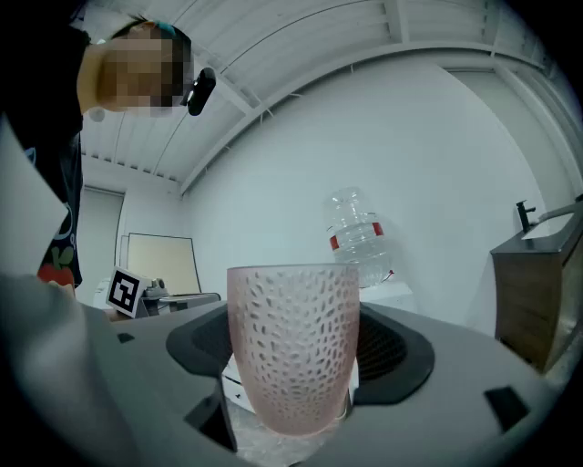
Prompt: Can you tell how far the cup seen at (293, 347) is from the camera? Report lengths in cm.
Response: 5.9cm

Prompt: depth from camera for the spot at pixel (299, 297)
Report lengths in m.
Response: 0.065m

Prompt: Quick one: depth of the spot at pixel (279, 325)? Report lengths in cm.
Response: 6.2cm

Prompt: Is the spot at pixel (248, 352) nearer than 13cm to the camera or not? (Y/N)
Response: Y

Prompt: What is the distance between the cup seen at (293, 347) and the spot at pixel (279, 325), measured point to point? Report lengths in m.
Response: 0.015m

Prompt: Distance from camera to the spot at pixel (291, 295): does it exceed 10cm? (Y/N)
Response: N

